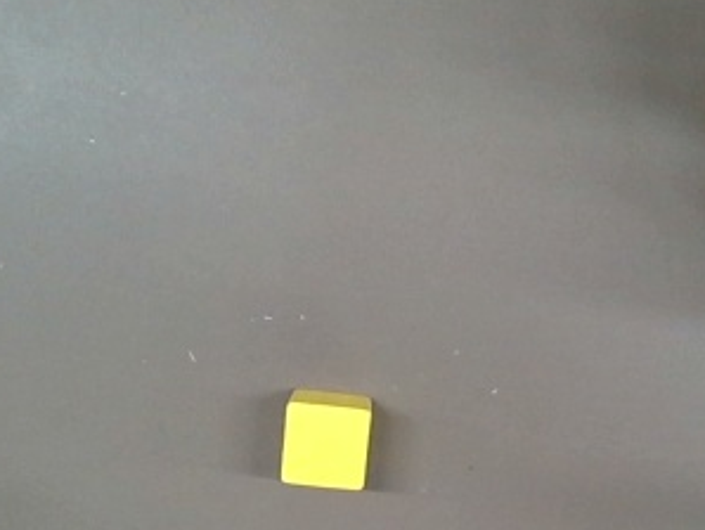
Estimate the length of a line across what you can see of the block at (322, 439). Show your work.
Real size ≈ 5.0 cm
Edge pixels: (283, 435), (370, 444)
Size in the image = √((370 - 283)² + (444 - 435)²) = 87 px
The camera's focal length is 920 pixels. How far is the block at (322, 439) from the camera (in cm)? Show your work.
Depth = focal length · real size / size in the image = 920 · 5.0 / 87 = 52.9 cm
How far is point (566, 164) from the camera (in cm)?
56.7
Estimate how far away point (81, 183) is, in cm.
55.8
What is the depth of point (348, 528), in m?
0.600
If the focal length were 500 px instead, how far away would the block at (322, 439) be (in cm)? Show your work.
Depth = focal length · real size / size in the image = 500 · 5.0 / 87 = 28.7 cm
